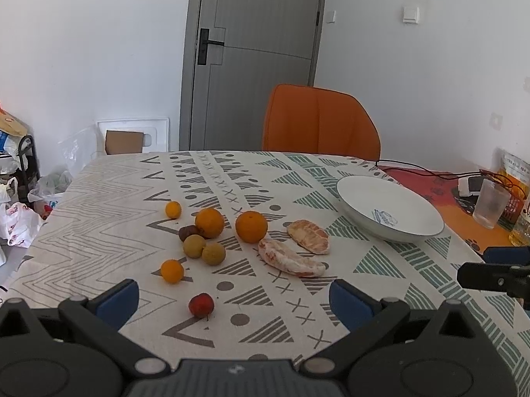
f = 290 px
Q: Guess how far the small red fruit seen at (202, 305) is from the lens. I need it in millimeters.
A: The camera is 254 mm from the small red fruit seen at (202, 305).
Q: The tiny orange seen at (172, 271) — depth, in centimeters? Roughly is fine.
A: Its depth is about 29 cm.
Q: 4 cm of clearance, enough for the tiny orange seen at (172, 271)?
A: yes
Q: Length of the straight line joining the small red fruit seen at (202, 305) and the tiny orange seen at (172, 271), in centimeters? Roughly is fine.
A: I'd say 6 cm.
